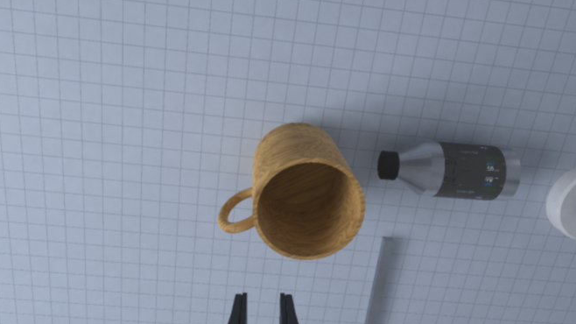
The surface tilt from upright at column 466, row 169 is 67 deg.
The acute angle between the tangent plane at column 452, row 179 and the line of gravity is 88 deg.
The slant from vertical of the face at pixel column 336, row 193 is 1 deg.
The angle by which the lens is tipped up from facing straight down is 21 deg.
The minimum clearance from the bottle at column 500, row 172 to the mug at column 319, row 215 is 3.7 cm.
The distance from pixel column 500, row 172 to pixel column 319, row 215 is 18.3 cm.
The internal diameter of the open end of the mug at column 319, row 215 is 8.9 cm.
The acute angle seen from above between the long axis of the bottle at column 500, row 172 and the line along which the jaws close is 5 deg.
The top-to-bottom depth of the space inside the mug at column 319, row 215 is 10.7 cm.
